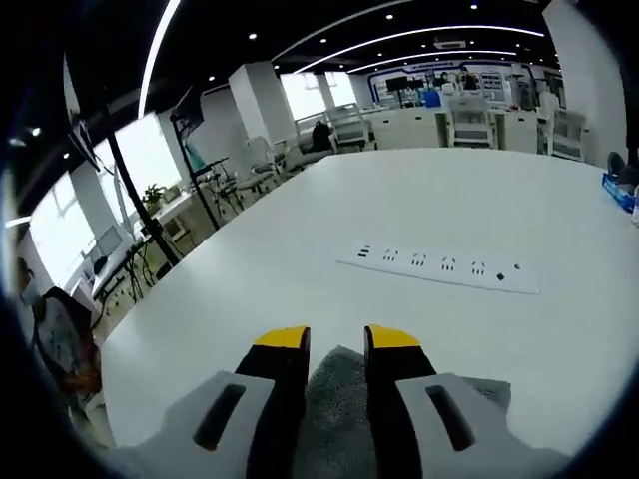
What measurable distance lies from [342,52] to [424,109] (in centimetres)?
362.7

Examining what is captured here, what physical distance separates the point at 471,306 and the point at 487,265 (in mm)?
70

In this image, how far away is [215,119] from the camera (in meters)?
3.705

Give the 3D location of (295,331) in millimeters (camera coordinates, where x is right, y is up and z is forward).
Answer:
(-18, -49, 96)

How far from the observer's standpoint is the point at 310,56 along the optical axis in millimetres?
4059

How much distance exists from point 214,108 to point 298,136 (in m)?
2.906

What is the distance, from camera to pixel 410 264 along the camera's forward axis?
0.876 ft

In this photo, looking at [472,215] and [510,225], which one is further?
[472,215]

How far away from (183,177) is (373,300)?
468.2 cm

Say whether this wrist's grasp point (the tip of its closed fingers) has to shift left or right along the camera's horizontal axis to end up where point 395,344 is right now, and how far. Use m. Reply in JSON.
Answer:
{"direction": "right", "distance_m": 0.018}

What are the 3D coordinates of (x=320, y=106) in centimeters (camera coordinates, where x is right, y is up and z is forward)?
(-29.2, 374.6, 543.8)

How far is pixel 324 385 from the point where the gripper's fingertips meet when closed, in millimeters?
97

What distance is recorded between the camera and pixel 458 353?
0.486 feet

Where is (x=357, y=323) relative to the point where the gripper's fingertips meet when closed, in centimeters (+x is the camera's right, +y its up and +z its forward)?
(1.9, -4.6, 9.1)

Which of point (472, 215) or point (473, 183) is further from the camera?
point (473, 183)

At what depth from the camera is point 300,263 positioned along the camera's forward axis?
1.118ft

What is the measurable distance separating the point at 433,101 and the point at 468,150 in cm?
250.6

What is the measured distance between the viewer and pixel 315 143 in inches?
96.11

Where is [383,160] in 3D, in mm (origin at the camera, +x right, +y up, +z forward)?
(183, 251, 683)

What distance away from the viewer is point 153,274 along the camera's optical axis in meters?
1.924

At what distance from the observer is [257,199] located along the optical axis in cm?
318.1

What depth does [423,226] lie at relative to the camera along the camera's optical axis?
326 millimetres

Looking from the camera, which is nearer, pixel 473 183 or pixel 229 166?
pixel 473 183

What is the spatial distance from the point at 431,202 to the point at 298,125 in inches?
105.14

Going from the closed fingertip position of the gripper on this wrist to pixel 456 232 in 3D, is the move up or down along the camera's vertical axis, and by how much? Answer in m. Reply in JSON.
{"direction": "up", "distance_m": 0.057}

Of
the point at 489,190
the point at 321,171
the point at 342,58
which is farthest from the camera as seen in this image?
the point at 342,58

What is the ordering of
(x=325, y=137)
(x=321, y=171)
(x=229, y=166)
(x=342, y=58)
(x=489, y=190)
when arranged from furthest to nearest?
(x=342, y=58) → (x=229, y=166) → (x=325, y=137) → (x=321, y=171) → (x=489, y=190)
